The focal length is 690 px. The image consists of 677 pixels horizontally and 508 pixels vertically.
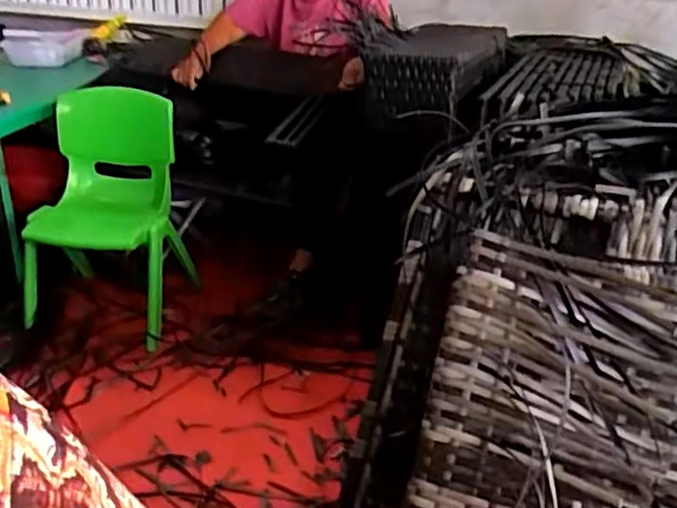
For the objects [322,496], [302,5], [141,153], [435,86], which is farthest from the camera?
[302,5]

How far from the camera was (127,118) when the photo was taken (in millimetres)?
1640

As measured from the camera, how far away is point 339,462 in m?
1.259

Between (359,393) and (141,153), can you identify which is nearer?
(359,393)

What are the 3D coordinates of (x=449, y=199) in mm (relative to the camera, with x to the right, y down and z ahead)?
(148, -73, 919)

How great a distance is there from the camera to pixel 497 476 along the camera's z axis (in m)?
0.744

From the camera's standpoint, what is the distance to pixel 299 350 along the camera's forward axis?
1559 mm

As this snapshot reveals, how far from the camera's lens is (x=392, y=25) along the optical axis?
1502 millimetres

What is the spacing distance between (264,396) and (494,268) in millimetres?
762

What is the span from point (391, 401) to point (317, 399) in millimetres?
494

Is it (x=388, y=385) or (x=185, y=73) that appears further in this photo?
(x=185, y=73)

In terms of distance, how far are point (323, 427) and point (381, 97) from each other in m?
0.671

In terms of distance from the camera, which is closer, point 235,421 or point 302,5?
point 235,421

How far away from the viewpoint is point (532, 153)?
866 mm

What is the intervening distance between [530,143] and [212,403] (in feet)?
2.745

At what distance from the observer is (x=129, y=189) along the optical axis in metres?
1.636

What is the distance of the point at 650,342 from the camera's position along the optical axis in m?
0.773

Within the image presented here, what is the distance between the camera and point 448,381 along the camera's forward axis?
0.779 meters

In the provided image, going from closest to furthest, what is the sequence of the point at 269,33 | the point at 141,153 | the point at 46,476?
1. the point at 46,476
2. the point at 141,153
3. the point at 269,33

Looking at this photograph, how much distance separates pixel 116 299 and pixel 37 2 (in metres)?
1.404

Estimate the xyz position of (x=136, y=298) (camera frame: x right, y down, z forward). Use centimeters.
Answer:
(-50.7, 11.2, 172.2)

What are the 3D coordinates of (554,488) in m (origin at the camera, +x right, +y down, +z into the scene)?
(0.224, 0.243, 0.719)

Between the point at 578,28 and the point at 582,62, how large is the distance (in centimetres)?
44.1
